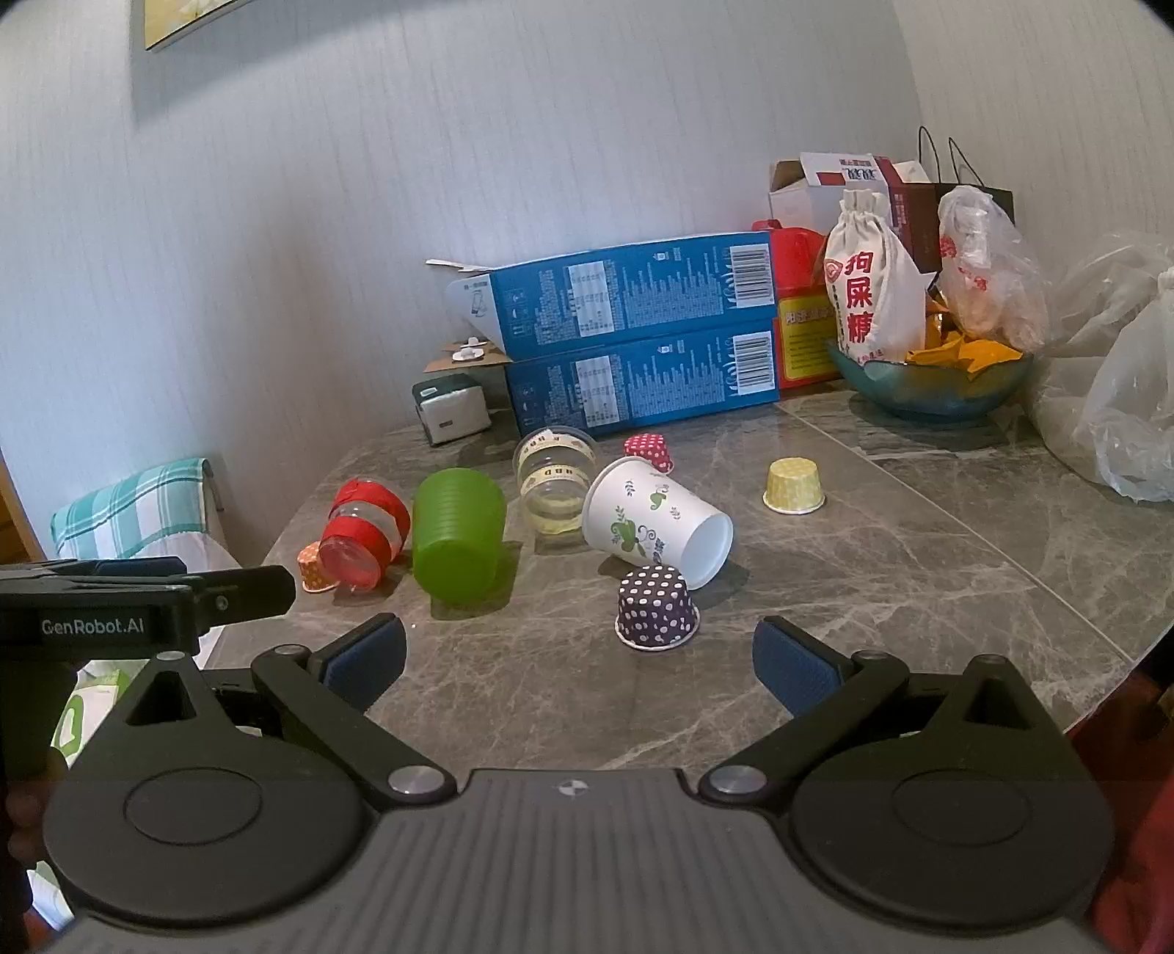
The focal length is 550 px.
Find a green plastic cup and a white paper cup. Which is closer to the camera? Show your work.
Green plastic cup: pixel (458, 508), depth ≈ 36.9 cm
White paper cup: pixel (642, 518), depth ≈ 32.9 cm
Comparison: 32.9 < 36.9
Answer: white paper cup
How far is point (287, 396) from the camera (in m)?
0.785
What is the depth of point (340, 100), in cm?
61.5
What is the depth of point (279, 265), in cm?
70.3
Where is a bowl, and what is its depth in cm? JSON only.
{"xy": [915, 392], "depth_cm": 44.4}
